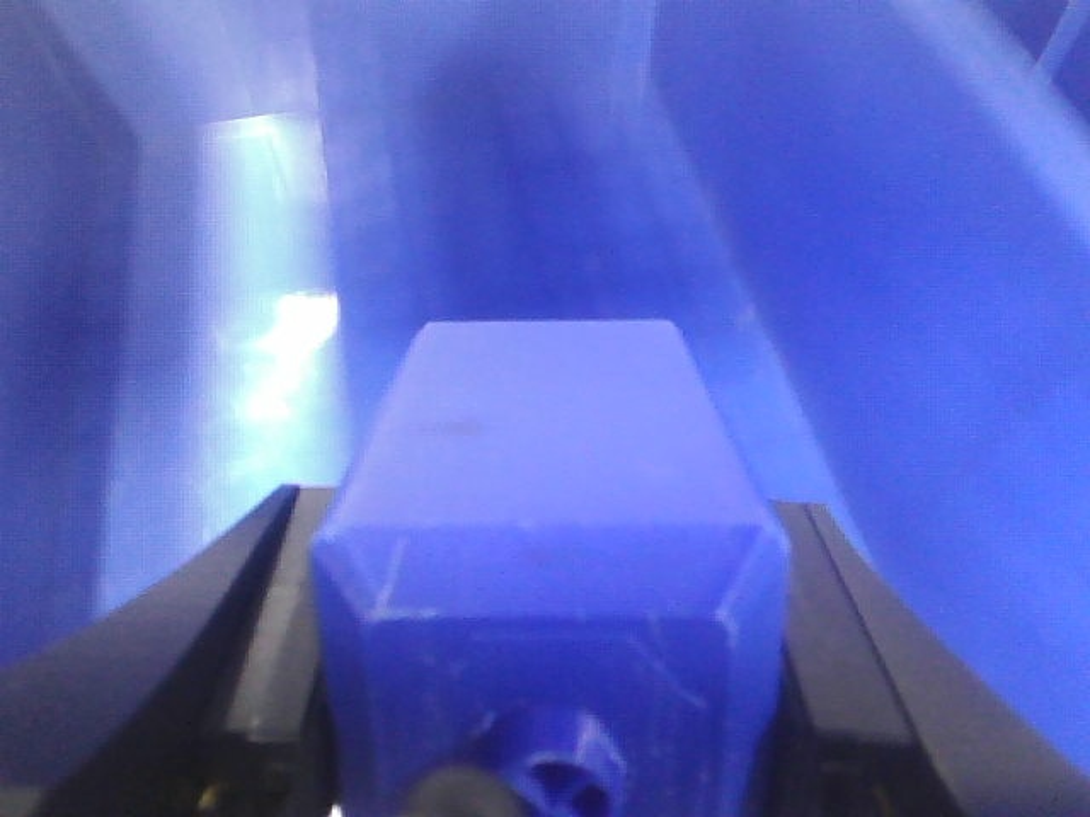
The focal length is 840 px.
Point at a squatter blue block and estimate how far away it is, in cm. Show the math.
Location: (550, 552)
Endpoints: (315, 569), (784, 569)
Span in pixels = 784 - 315 = 469 px
Real span ≈ 4.1 cm
Distance = focal length · real span / span in pixels = 840 · 4.1 / 469 = 7.3 cm
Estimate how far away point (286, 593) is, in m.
0.093
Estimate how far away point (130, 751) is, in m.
0.062
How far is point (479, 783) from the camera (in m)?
0.065
